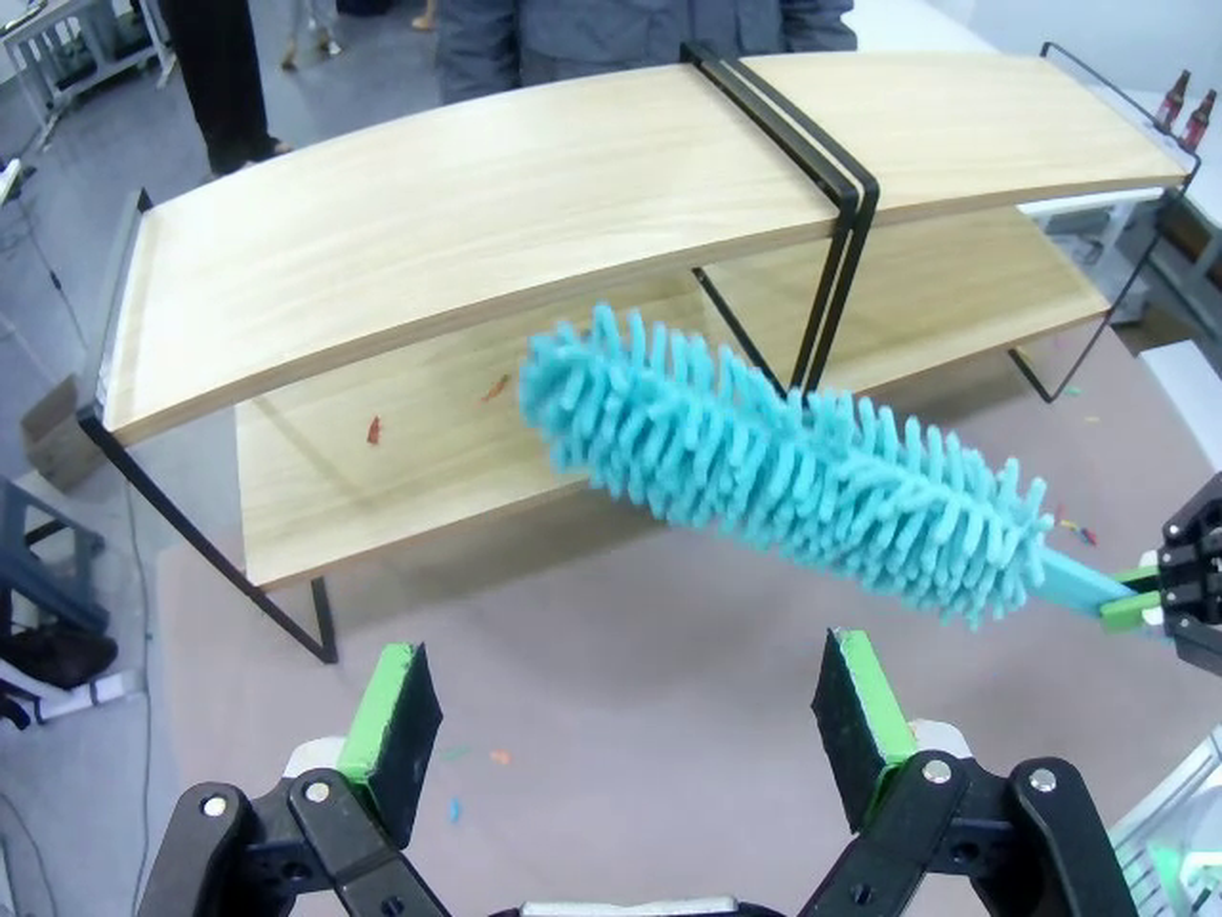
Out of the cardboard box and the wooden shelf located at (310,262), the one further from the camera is the cardboard box.
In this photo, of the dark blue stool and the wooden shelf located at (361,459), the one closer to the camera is the wooden shelf.
